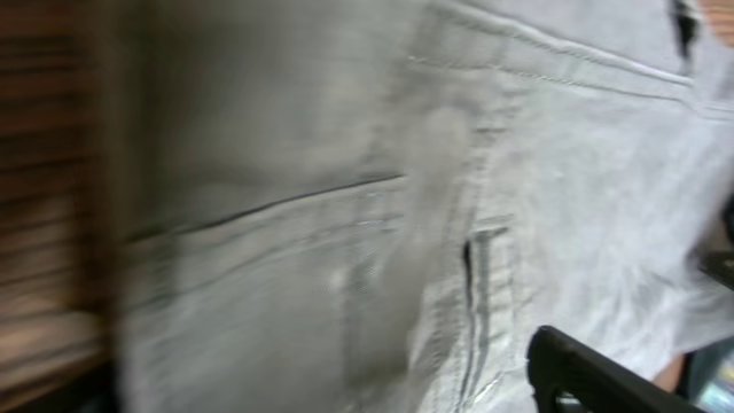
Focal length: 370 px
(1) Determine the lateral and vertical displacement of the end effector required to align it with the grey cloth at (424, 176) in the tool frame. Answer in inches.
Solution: right: 0.8 in, then up: 1.0 in
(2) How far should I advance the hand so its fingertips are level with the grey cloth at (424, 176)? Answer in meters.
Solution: 0.049 m
